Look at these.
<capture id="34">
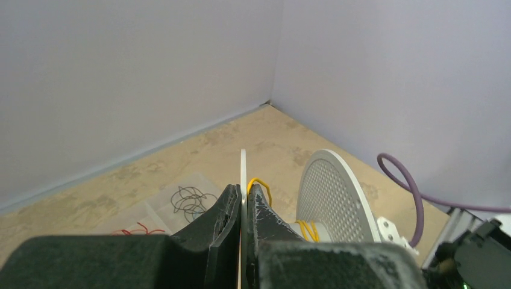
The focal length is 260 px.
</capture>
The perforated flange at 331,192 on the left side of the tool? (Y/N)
N
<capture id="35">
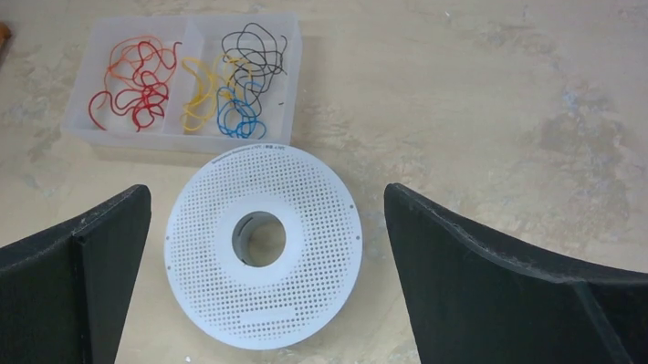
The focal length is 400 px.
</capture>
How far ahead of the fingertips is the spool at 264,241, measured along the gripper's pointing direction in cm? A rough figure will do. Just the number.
12
